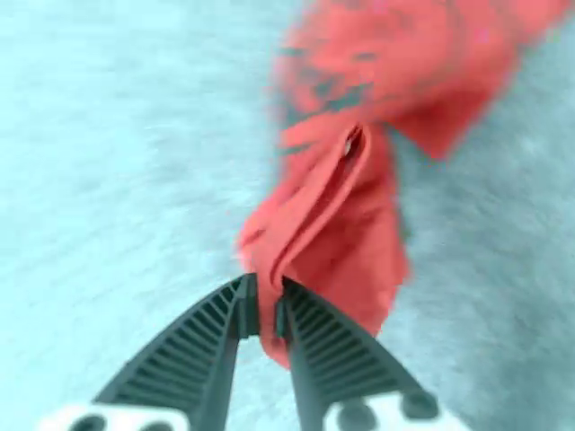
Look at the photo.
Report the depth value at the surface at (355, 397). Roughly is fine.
3 in.
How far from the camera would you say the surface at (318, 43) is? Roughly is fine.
11 in.
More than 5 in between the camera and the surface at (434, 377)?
Yes.
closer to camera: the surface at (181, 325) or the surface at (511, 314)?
The surface at (181, 325).
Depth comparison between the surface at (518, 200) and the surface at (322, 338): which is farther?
The surface at (518, 200).
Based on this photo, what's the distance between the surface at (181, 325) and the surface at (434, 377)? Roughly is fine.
9 in.
